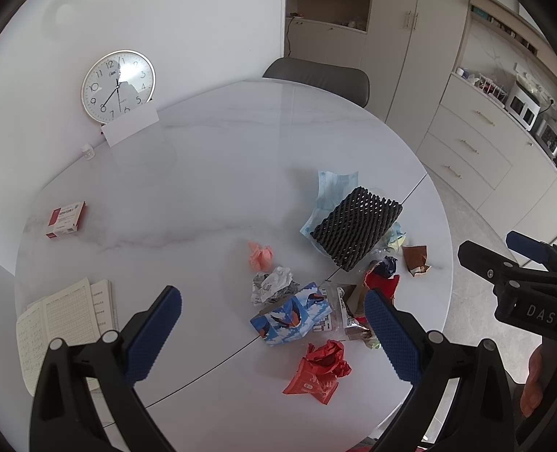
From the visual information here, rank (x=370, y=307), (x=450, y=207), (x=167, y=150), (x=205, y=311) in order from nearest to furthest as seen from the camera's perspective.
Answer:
(x=370, y=307)
(x=205, y=311)
(x=167, y=150)
(x=450, y=207)

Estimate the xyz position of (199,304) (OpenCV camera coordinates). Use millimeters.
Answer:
(-112, 112, 292)

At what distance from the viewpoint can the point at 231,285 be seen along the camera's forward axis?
0.313 meters

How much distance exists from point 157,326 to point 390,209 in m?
0.321

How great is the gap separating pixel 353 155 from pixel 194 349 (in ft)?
1.678

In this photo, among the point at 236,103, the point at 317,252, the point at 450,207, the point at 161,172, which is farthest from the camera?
the point at 450,207

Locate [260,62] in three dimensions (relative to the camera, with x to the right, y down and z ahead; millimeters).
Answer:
(-69, -712, 787)

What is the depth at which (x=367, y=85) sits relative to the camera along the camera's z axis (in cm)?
74.5

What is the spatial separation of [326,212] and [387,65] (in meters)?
1.833

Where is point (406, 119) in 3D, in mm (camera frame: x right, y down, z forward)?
(1119, -925, 1562)

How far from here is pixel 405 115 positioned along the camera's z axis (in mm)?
1539

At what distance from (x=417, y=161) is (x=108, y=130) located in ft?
2.933

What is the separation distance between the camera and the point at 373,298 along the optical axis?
97 mm

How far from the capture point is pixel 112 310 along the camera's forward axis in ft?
0.884

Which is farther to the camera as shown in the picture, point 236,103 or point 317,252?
point 236,103

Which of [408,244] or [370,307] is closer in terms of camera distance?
[370,307]

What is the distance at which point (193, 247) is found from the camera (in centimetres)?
34.4

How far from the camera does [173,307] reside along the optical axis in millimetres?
94

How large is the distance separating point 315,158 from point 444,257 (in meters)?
0.349

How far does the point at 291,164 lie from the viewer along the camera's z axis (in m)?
0.467

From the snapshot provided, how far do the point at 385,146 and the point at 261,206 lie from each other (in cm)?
40.3

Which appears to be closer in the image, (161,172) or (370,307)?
(370,307)

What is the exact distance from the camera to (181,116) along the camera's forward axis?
59.7 centimetres
